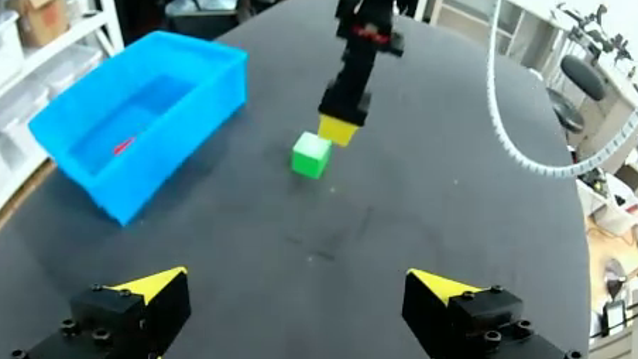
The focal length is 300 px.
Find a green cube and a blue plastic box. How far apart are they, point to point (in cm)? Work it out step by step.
Green cube: at (309, 150), depth ≈ 28.7 cm
Blue plastic box: at (119, 132), depth ≈ 32.4 cm
Gap across the image ≈ 23.5 cm
Depth gap = 32.4 − 28.7 = 3.7 cm
Total distance = √(gap across the image² + depth gap²) = √(23.5² + 3.7²) = 23.8 cm
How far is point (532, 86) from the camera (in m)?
0.521
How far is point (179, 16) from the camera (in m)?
1.014
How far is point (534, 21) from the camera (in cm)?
176.9
